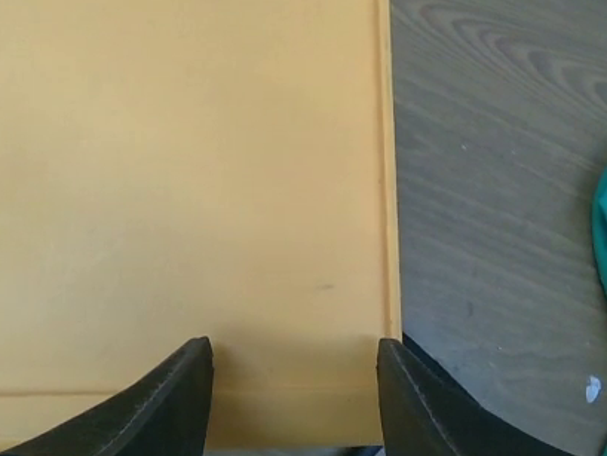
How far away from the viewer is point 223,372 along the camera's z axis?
0.472 feet

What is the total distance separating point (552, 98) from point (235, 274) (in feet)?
0.837

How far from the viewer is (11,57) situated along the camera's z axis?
0.531 ft

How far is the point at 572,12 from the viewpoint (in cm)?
34.3

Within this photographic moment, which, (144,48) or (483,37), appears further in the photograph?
(483,37)

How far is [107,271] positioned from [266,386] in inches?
1.98

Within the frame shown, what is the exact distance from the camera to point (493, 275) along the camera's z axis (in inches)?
12.14

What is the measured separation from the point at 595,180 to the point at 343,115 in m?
0.222

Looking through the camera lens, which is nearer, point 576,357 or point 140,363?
point 140,363

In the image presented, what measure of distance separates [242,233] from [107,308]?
0.039 m

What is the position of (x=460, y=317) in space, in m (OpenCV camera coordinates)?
(0.083, 0.047, 0.303)

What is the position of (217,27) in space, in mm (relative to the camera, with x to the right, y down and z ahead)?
(-24, -55, 166)

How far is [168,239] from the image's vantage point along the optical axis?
15.2 centimetres

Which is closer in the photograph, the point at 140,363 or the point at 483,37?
the point at 140,363

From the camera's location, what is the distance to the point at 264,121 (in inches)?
6.30

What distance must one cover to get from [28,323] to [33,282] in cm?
1.0

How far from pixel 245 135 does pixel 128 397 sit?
8.0 cm

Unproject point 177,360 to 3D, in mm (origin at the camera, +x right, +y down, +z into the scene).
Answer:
(-28, 29, 127)

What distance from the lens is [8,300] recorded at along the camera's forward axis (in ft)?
0.482

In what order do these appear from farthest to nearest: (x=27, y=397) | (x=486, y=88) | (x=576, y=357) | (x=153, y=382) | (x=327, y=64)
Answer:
(x=486, y=88)
(x=576, y=357)
(x=327, y=64)
(x=27, y=397)
(x=153, y=382)

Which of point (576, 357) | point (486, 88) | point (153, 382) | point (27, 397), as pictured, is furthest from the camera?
point (486, 88)

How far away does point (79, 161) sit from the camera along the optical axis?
156 mm

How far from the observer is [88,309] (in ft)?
0.482
